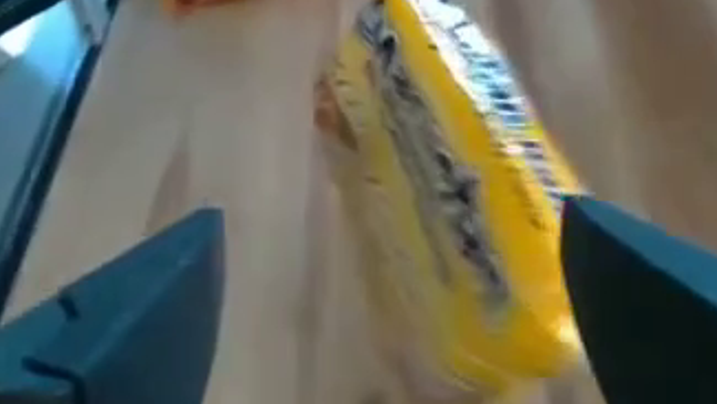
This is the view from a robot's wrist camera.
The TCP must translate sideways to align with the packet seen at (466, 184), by 24 mm right.
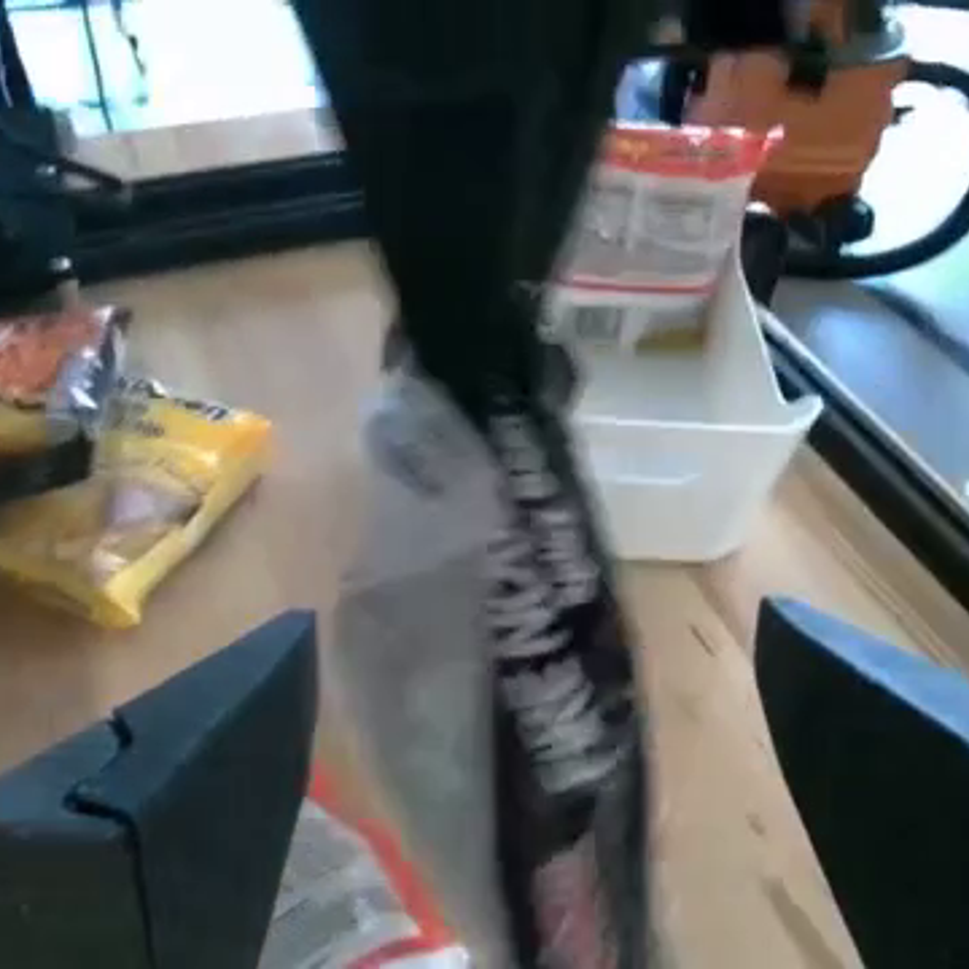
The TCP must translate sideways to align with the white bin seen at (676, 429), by 64 mm right.
